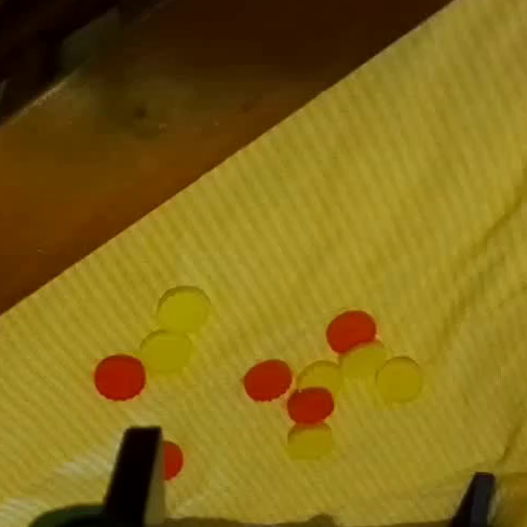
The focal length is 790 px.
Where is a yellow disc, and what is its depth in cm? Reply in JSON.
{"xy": [181, 310], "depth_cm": 47.6}
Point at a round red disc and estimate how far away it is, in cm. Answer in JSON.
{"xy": [268, 378], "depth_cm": 51.7}
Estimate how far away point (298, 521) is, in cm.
59.3
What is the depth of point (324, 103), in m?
0.42
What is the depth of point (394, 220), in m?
0.46
